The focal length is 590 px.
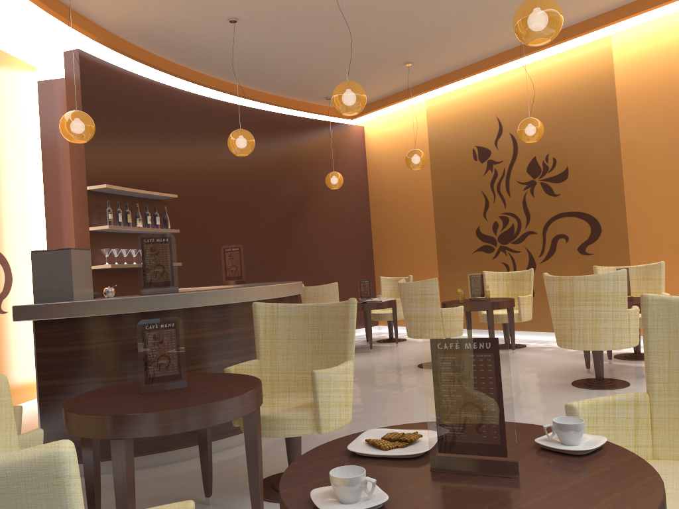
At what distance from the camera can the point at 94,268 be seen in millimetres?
6369

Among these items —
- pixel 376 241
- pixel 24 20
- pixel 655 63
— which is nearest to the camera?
pixel 24 20

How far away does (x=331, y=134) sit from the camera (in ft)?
34.0

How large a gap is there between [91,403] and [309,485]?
154 cm

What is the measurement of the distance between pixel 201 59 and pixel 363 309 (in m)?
3.94

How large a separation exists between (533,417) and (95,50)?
5991 millimetres

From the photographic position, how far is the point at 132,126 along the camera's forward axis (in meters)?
7.21

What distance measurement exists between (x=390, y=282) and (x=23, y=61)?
594 centimetres

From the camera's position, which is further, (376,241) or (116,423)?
(376,241)

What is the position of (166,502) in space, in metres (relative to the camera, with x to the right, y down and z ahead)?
(-0.93, 1.33, 3.15)

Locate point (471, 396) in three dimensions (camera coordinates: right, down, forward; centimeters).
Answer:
(31, 34, 139)

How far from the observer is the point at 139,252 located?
397 cm

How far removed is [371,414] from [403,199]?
19.6ft

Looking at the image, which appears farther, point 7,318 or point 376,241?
point 376,241

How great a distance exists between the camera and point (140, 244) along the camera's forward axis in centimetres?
398

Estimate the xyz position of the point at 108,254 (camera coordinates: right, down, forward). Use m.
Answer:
(-2.53, 0.00, 6.43)

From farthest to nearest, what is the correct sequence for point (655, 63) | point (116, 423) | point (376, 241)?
1. point (376, 241)
2. point (655, 63)
3. point (116, 423)

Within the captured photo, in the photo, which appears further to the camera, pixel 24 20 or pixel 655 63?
pixel 655 63

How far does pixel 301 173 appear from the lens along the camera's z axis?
387 inches

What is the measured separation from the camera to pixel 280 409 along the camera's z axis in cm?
311

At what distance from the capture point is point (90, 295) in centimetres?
394

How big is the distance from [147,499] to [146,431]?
1191 millimetres

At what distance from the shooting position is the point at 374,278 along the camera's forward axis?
1082cm
